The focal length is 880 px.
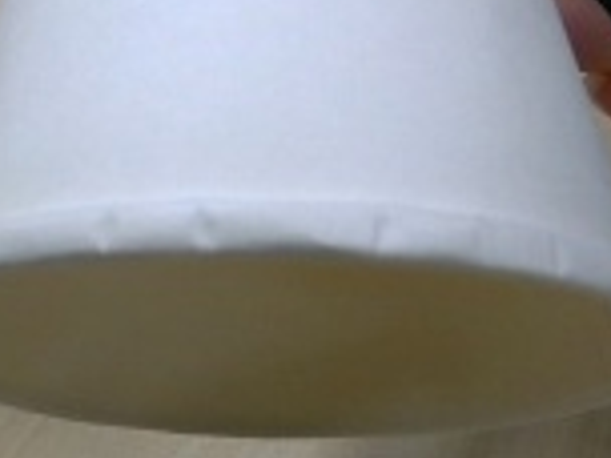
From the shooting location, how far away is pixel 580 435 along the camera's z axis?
19.8 cm

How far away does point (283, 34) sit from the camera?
7.3 centimetres

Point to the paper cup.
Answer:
[287,58]

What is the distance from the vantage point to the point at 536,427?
0.652 ft

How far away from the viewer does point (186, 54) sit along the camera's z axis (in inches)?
2.85

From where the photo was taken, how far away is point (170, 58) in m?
0.072
